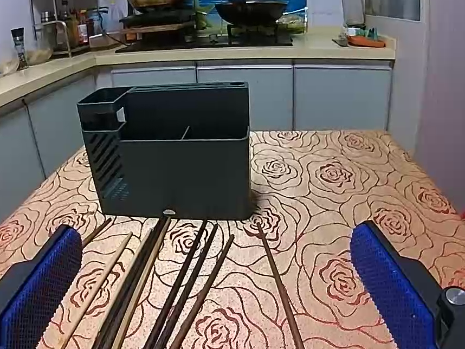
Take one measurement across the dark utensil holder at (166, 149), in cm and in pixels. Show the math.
Actual span ~ 16.7 cm
Edge pixels: (163, 85), (166, 215)
Apparent span = sqrt((166 - 163)**2 + (215 - 85)**2) = 130 px
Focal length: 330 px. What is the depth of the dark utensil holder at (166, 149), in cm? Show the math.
Depth = focal length * actual span / apparent span = 330 * 16.7 / 130 = 42.4 cm
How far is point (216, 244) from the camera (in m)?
0.379
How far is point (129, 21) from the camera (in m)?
1.379
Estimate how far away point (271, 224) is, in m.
0.408
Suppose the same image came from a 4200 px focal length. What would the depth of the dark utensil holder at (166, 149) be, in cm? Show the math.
Depth = focal length * actual span / apparent span = 4200 * 16.7 / 130 = 539.5 cm
